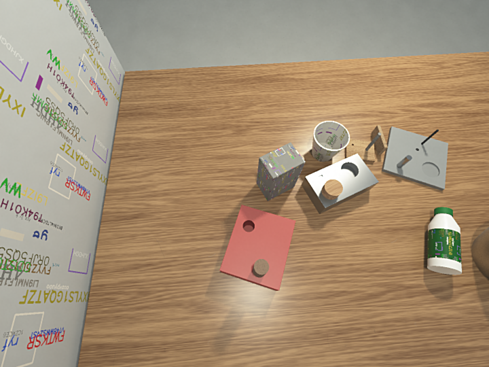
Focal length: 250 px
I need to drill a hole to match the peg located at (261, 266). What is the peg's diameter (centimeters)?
2.3 cm.
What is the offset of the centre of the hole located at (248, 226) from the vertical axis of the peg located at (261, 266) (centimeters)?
8.2 cm.
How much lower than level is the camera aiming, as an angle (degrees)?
66 deg.
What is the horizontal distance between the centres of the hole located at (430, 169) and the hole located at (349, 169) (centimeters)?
19.7 cm.
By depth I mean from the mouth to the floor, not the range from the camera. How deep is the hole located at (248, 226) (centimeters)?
3.6 cm.
